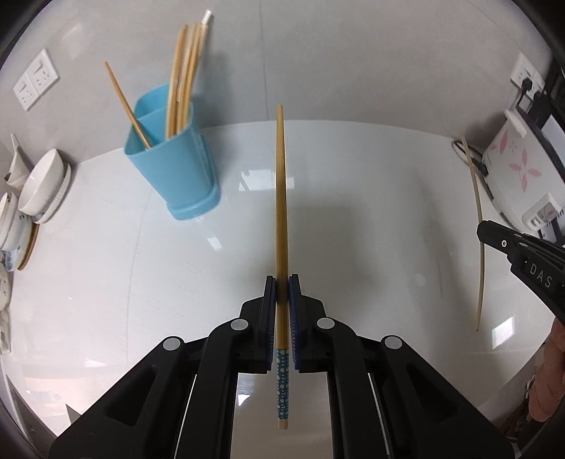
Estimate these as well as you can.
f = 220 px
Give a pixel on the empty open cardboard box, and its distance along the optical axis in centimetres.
empty open cardboard box not visible

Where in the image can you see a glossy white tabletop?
(371, 219)

